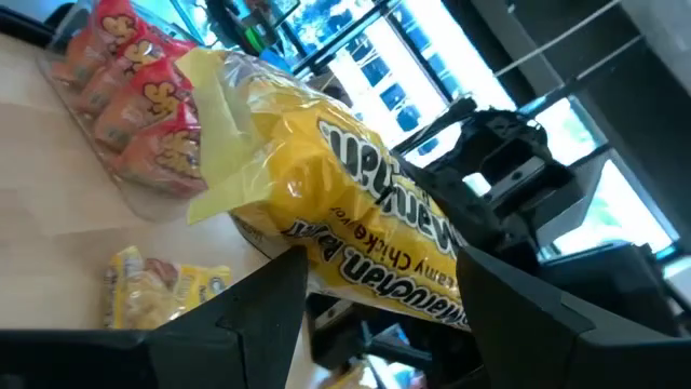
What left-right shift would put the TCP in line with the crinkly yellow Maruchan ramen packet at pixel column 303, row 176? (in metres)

left by 0.022 metres

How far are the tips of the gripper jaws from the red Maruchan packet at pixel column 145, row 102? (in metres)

0.378 metres

